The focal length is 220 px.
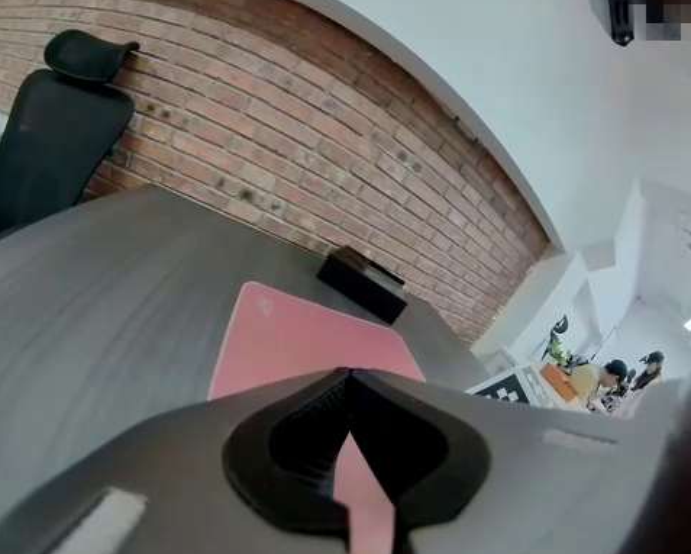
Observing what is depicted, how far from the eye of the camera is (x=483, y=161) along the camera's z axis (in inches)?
28.22

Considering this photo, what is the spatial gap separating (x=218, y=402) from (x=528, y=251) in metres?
1.460

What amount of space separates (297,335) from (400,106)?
722 mm

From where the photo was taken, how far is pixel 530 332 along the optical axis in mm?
1095

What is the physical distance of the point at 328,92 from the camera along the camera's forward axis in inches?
20.23

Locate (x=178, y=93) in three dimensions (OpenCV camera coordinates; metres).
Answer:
(-0.482, -0.519, 0.411)

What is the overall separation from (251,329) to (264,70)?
67.9 cm

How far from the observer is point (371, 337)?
480mm

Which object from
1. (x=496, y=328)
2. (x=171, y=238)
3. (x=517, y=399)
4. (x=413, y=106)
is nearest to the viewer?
(x=517, y=399)

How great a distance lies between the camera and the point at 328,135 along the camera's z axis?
57.8cm

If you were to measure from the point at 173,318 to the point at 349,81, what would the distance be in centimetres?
72.8

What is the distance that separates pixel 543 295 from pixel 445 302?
660 millimetres

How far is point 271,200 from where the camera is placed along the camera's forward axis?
63.5 cm

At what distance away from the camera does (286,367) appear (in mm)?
290

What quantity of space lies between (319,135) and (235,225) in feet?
1.207

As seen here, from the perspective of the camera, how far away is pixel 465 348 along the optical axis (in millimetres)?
735

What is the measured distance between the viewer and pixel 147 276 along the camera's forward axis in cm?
26.5

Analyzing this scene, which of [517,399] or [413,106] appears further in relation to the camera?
[413,106]

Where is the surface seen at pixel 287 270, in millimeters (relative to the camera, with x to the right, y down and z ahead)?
(-147, -16, 542)

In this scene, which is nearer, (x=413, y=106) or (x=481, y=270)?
(x=413, y=106)

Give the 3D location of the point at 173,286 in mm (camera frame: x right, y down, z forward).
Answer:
(-265, 17, 286)

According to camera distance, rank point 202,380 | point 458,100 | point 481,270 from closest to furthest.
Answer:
point 202,380, point 458,100, point 481,270
